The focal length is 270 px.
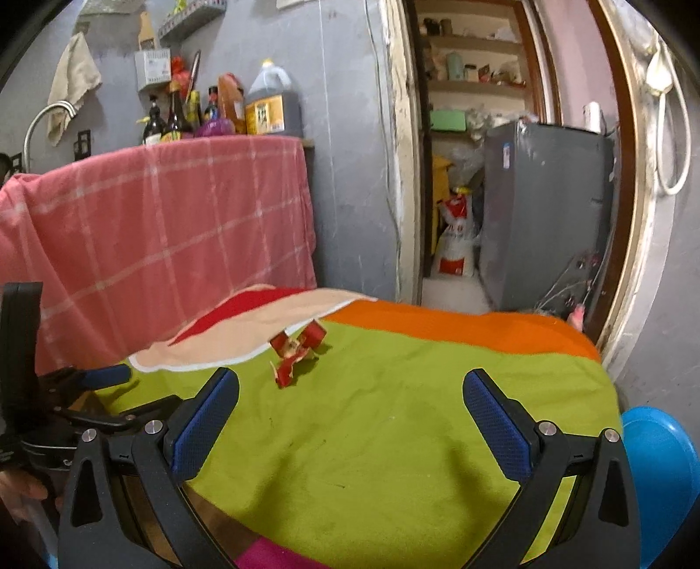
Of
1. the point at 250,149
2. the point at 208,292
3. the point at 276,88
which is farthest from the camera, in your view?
the point at 276,88

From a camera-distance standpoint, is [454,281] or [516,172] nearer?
[516,172]

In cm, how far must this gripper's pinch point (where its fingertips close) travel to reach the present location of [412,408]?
9.0

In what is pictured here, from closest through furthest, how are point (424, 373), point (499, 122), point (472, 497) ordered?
point (472, 497) → point (424, 373) → point (499, 122)

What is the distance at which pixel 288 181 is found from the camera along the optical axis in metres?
0.52

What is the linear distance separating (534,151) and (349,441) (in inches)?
40.80

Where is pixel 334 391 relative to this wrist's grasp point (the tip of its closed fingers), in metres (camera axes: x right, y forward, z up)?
(-0.012, 0.085, -0.047)

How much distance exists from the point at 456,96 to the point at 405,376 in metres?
1.94

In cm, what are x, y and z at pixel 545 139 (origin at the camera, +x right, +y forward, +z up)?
(70.7, 64.8, 54.4)

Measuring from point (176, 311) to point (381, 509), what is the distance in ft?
1.10

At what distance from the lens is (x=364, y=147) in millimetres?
576

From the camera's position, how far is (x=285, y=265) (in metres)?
0.55

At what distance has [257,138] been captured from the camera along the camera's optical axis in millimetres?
407

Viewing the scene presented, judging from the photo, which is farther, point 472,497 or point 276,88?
point 276,88

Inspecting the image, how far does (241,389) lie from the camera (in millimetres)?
220

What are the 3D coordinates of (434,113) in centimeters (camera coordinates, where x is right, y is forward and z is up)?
(54.1, 133.9, 110.8)

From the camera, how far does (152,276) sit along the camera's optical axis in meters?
0.27

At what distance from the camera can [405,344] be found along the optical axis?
25.1 centimetres

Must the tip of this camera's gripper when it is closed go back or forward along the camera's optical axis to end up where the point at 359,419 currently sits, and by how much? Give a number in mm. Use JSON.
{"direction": "forward", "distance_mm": 57}

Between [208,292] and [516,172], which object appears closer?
[208,292]

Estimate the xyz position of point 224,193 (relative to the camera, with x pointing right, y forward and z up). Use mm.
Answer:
(-190, 364, 152)

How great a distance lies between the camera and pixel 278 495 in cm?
12.6

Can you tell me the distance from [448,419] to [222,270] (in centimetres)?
36.6

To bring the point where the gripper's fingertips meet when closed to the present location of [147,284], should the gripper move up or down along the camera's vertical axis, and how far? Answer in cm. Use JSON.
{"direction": "up", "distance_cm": 4.6}

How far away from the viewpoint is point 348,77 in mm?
496

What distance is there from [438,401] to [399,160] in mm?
552

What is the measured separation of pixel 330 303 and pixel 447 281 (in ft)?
4.17
